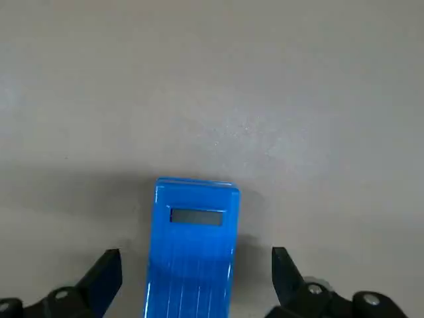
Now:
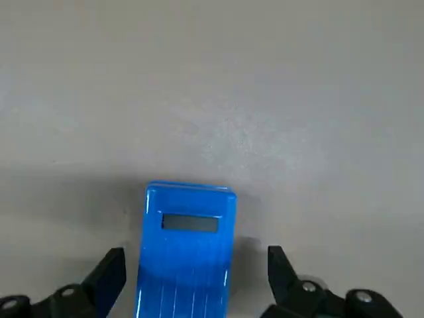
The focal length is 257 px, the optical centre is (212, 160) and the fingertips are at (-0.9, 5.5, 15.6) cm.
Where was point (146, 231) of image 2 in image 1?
[156, 225]
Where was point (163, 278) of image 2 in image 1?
[170, 271]
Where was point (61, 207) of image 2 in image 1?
[70, 202]
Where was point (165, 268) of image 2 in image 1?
[172, 260]
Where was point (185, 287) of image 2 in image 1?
[190, 281]
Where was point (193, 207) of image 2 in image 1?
[199, 202]
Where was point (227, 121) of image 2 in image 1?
[231, 120]
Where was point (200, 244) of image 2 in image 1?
[206, 237]
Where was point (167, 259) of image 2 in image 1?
[174, 253]
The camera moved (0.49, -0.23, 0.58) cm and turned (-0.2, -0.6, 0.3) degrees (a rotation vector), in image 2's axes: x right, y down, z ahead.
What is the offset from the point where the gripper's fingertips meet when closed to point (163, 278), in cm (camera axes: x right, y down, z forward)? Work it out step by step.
Match in image 1: (170, 271)
Lens distortion: small
With the camera's turn undone = (170, 271) rotated by (0.2, 0.6, -0.3) degrees = (173, 270)
Parallax in x = 173 − 163 = 10 px
Pixels from centre = 173 − 212 = -39 px
Depth = (focal length × move right − pixels from centre × move ahead) / parallax = (257 × 0.49 − (-39) × 0.58) / 10 = (125.93 − (-22.62)) / 10 = 148.55 / 10 = 14.9 cm
Right of the camera = (x − centre x) × depth / focal length = (163 − 212) × 14.9 / 257 = -2.8 cm
Down from the camera = (y − centre y) × depth / focal length = (278 − 160) × 14.9 / 257 = 6.8 cm
From the fingertips = (right, down, depth) − fingertips = (-2.8, 6.8, 14.9) − (-0.9, 5.5, 15.6) = (-1.9, 1.3, -0.7) cm
Between the fingers? maybe
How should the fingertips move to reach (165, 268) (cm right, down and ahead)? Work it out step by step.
Match in image 1: (172, 260)
Lens distortion: small
With the camera's turn undone = (172, 260) rotated by (0.2, 0.6, -0.3) degrees = (175, 259)
Parallax in x = 175 − 165 = 10 px
Pixels from centre = 175 − 212 = -37 px
Depth = (focal length × move right − pixels from centre × move ahead) / parallax = (257 × 0.49 − (-37) × 0.58) / 10 = (125.93 − (-21.46)) / 10 = 147.39 / 10 = 14.7 cm
Right of the camera = (x − centre x) × depth / focal length = (165 − 212) × 14.7 / 257 = -2.7 cm
Down from the camera = (y − centre y) × depth / focal length = (268 − 160) × 14.7 / 257 = 6.2 cm
From the fingertips = (right, down, depth) − fingertips = (-2.7, 6.2, 14.7) − (-0.9, 5.5, 15.6) = (-1.8, 0.7, -0.9) cm
Between the fingers? yes
